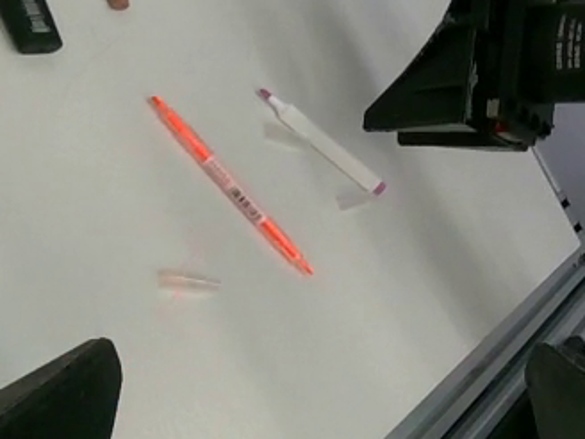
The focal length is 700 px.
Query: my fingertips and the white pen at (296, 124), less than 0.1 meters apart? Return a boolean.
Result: False
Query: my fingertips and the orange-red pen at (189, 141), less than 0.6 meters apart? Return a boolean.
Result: True
